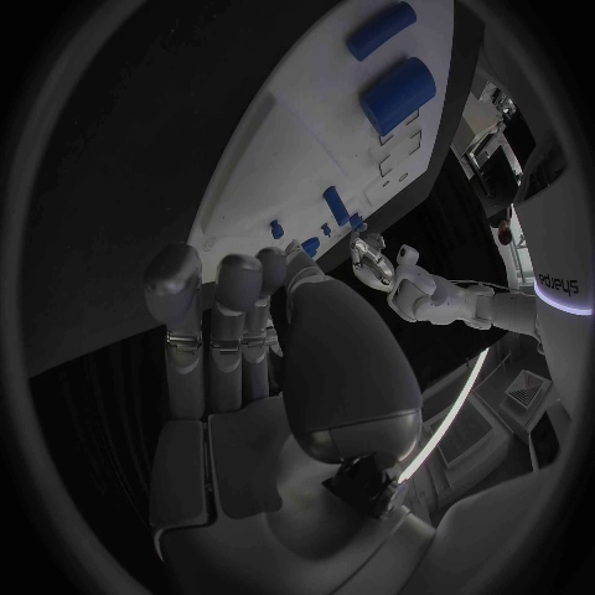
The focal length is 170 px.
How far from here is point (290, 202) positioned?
0.519ft

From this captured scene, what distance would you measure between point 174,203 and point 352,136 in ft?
0.55

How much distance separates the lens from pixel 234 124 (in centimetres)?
8.2

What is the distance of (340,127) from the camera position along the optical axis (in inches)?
4.47

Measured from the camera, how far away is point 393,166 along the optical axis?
0.568 ft

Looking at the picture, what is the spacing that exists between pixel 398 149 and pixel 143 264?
29.3cm

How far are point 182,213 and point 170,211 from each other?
12mm

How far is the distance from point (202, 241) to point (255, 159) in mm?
90

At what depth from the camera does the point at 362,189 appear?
0.23 m

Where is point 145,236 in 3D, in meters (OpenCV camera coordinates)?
(-0.123, -0.041, 0.105)

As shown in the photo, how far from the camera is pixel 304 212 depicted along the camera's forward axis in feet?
0.63

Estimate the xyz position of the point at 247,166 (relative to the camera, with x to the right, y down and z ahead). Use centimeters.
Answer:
(-3.0, -6.9, 9.5)

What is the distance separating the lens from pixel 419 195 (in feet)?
1.49

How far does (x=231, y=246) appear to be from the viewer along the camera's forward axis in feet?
0.61

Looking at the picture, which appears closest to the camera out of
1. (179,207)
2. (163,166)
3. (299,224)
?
(163,166)

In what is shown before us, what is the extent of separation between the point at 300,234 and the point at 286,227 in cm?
6.1

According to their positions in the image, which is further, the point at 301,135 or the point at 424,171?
the point at 424,171

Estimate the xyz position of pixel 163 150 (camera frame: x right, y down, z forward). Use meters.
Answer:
(-0.077, -0.070, 0.067)

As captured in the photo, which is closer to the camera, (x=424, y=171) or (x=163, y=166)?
(x=163, y=166)

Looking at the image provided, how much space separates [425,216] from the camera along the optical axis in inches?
41.43

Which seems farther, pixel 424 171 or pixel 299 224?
pixel 424 171

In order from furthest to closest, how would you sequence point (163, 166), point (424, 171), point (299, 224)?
point (424, 171)
point (299, 224)
point (163, 166)

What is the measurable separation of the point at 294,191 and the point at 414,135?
0.507 feet
